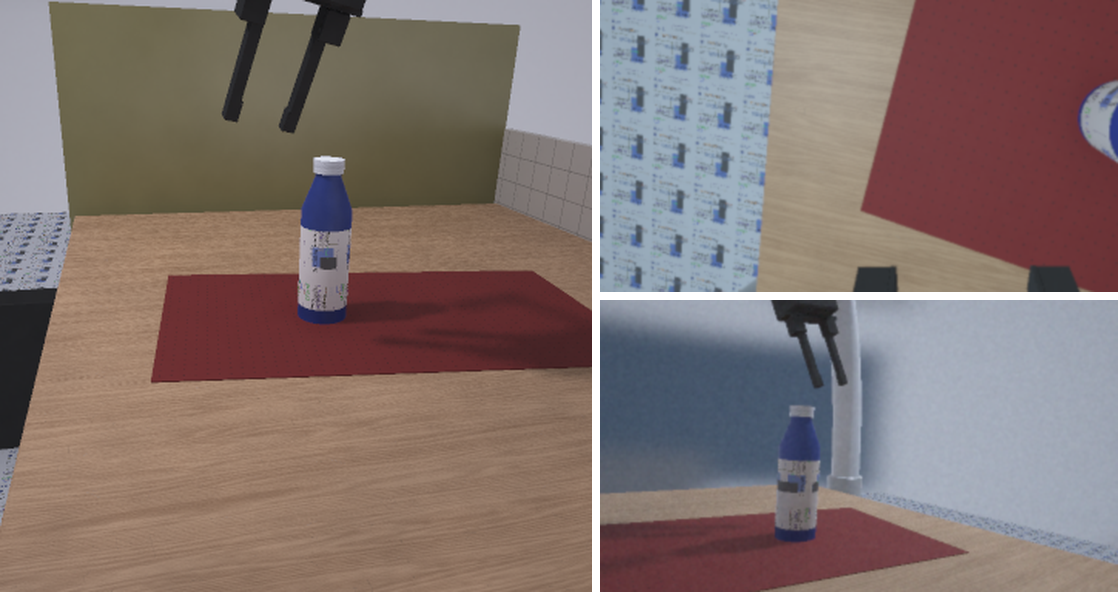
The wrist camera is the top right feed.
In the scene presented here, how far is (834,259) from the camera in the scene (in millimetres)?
371

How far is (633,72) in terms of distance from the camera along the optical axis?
5.328 ft

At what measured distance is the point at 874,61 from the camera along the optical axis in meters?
0.33

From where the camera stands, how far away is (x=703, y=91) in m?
1.53

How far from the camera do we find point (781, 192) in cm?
38.1

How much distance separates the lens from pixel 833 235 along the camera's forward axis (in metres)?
0.37
